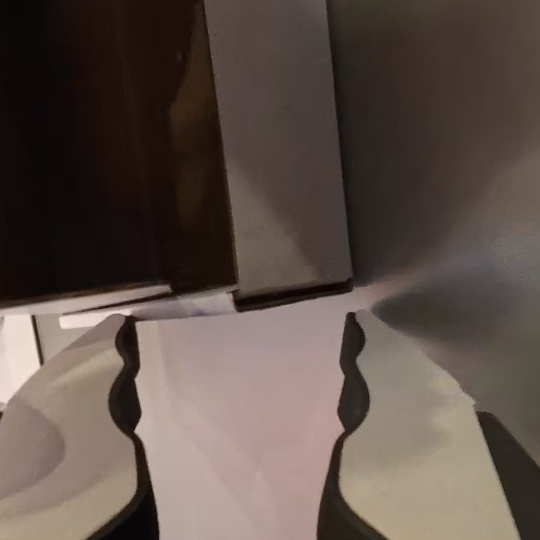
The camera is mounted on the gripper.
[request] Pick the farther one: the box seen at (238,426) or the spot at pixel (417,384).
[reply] The box seen at (238,426)
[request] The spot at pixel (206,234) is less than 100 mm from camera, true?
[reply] No
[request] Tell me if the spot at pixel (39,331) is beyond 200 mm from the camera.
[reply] Yes
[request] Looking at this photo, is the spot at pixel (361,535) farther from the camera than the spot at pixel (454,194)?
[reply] No
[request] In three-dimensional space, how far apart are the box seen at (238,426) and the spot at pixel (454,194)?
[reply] 124 mm
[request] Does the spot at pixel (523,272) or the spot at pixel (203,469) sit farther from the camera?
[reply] The spot at pixel (203,469)
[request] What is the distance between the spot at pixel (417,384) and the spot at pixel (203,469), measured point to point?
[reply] 151 mm
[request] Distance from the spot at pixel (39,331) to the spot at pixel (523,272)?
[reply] 323 mm
